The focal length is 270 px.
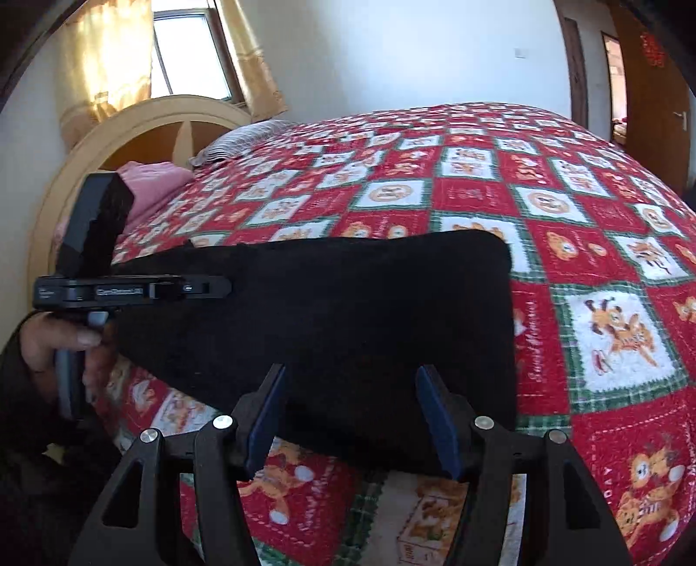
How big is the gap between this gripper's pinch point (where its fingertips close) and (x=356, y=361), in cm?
0.7

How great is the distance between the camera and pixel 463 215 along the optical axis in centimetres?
23.2

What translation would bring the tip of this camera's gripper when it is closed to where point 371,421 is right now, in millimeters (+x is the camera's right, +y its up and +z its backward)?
(8, -18, 19)

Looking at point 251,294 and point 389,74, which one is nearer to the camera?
point 251,294

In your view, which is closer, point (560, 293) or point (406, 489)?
point (406, 489)

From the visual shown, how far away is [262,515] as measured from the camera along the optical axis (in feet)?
0.328

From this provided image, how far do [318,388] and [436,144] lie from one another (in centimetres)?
47.3

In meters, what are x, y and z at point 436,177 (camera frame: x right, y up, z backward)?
(0.114, 0.162, -0.316)

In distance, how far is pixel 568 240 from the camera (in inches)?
6.90

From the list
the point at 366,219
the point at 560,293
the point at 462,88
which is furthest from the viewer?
the point at 462,88

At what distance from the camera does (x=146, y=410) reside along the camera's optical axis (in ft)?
0.559

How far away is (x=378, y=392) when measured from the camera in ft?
0.388

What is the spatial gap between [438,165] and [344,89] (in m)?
2.174

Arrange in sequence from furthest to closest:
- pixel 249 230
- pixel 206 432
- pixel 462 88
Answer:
pixel 462 88, pixel 249 230, pixel 206 432

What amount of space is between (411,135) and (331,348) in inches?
21.57

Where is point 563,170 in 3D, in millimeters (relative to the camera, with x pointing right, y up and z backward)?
(344, 209, -290)

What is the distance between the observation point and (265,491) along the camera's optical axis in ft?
0.358

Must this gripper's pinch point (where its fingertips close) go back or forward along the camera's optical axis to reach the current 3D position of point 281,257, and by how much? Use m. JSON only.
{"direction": "forward", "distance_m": 0.089}

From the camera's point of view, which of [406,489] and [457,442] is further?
[406,489]

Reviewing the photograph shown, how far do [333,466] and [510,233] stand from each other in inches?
8.72

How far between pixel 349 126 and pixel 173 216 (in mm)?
661

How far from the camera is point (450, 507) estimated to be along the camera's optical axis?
81 millimetres

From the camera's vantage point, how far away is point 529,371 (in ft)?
0.368

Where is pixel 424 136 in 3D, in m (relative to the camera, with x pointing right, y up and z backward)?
(0.158, 0.349, -0.479)

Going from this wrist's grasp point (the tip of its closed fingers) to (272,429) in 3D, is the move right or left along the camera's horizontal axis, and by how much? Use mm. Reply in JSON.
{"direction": "left", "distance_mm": 28}

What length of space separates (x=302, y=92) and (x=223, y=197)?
2.155m

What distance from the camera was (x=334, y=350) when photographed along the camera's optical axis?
141 millimetres
